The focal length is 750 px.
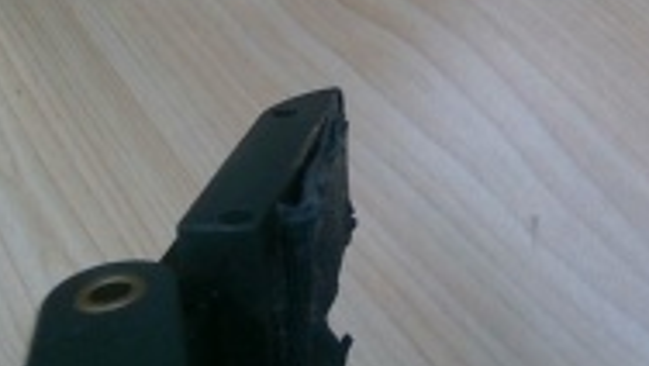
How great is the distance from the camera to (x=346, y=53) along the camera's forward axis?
0.24 meters

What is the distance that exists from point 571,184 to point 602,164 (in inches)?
0.48

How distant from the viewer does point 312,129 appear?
0.09 meters

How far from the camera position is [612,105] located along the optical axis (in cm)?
22.0

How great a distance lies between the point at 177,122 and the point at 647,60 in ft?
0.48

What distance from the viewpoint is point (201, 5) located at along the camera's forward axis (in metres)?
0.25

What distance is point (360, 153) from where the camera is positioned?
0.726 feet

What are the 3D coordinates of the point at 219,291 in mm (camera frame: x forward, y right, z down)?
(75, -9, 10)

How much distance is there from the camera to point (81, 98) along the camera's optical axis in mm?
236

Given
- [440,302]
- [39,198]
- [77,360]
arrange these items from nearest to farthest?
1. [77,360]
2. [440,302]
3. [39,198]

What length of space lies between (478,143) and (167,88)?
0.09 metres

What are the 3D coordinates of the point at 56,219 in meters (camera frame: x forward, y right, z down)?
(0.221, -0.069, 0.009)

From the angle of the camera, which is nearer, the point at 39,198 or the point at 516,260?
the point at 516,260

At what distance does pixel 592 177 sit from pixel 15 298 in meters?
0.16

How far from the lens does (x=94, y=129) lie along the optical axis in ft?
0.76

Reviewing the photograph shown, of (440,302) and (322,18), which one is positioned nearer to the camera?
(440,302)

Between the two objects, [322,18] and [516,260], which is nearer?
[516,260]

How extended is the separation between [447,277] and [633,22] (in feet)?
0.35

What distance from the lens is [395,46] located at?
9.28 inches

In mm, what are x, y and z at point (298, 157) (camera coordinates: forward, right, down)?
(86, -3, -3)

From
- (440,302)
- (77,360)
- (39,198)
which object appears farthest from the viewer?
(39,198)

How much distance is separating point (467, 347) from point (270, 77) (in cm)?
9.9

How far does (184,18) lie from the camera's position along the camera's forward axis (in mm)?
246
